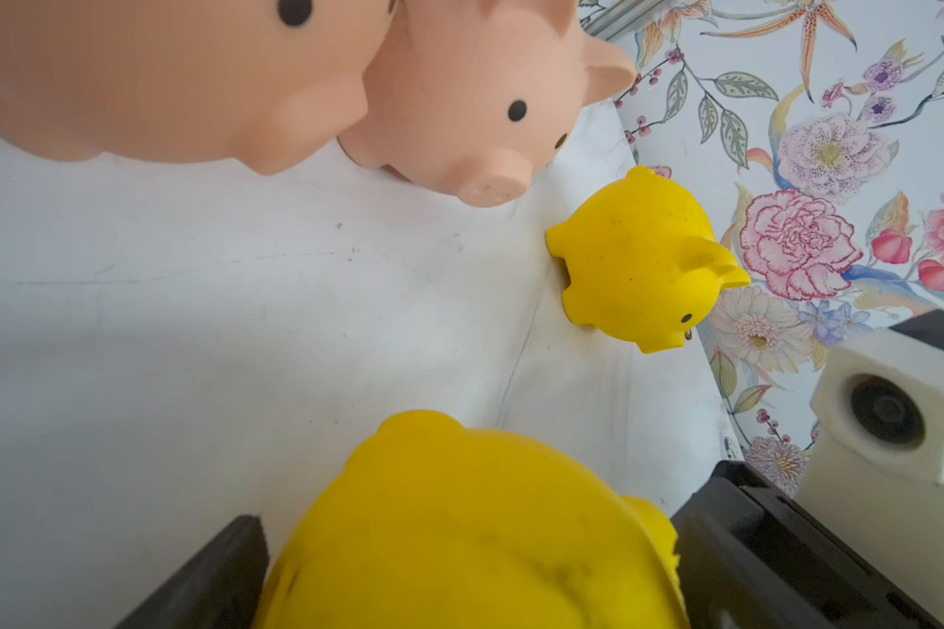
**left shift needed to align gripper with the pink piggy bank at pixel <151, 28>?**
yes

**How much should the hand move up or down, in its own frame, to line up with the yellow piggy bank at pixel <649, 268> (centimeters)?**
down: 2.7 centimeters

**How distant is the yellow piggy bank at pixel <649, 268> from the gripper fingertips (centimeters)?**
22.5 centimeters

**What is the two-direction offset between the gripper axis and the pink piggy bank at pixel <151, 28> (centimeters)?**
left: 5.4 centimeters and up: 9.1 centimeters

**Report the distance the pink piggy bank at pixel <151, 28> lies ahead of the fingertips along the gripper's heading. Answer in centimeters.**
2.3 centimeters

